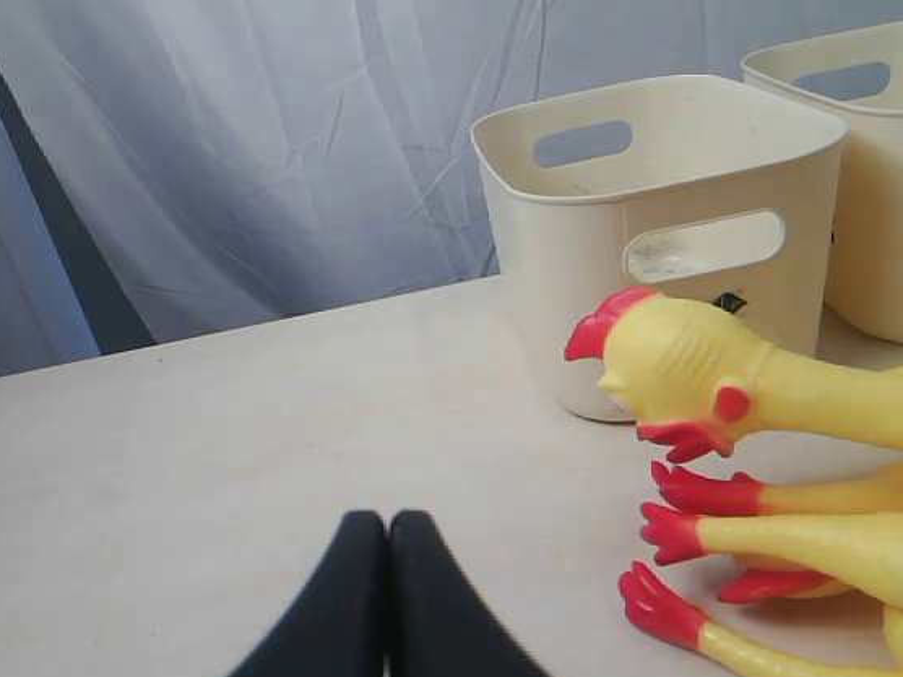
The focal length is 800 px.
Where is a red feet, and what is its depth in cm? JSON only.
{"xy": [655, 609], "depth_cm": 32.2}
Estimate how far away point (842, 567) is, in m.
0.272
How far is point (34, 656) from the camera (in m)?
0.400
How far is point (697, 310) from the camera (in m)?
0.286
